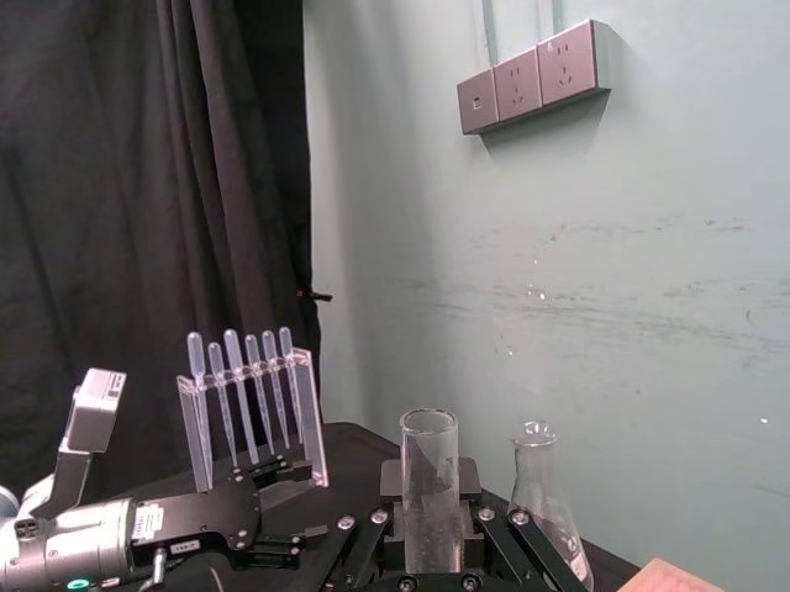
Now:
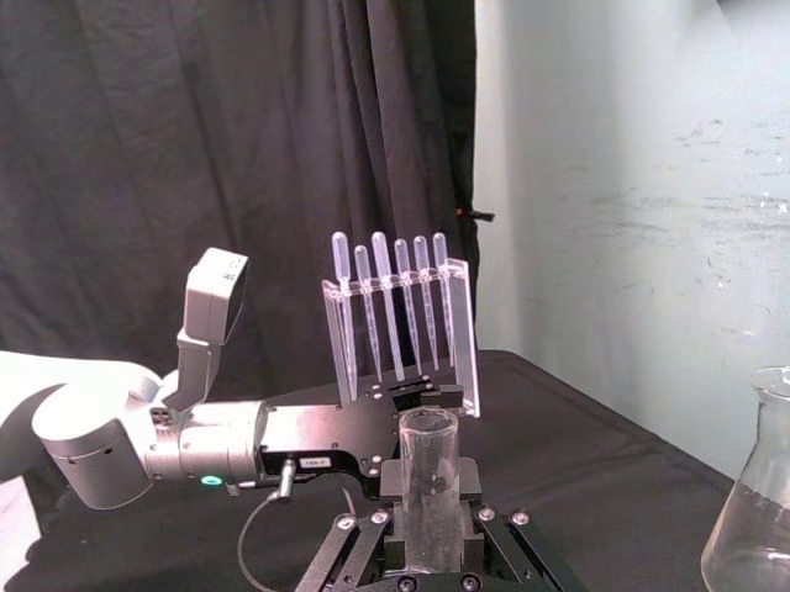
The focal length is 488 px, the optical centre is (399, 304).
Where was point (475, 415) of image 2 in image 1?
[324, 484]
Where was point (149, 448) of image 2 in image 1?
[10, 562]
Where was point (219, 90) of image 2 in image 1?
[45, 176]
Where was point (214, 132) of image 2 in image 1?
[38, 217]
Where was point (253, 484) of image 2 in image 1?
[118, 581]
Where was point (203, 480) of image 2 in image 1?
[68, 585]
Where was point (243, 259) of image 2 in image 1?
[122, 376]
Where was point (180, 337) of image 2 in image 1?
[61, 449]
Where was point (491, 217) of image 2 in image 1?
[330, 298]
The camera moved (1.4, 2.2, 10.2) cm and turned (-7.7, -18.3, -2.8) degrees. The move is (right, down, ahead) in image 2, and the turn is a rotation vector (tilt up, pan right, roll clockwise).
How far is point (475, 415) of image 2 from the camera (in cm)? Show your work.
In image 1: (324, 484)
Lens distortion: small
With the camera's turn undone = (324, 484) rotated by (7.7, 18.3, 2.8) degrees = (474, 412)
Shift in y = 412 - 415 = -3 px, too small to triangulate
Estimated depth ~ 60.3 cm
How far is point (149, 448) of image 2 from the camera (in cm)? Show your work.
In image 1: (10, 562)
Lens distortion: small
With the camera's turn undone = (10, 562) rotated by (7.7, 18.3, 2.8) degrees = (223, 437)
Shift in x = 223 - 149 = 74 px
Pixels from centre = 223 - 399 = -176 px
Depth = (focal length * move right - pixels from centre * move ahead) / shift = (488 * 1.4 - (-176) * 10.2) / 74 = (683.2 - (-1795.2)) / 74 = 2478.4 / 74 = 33.5 cm
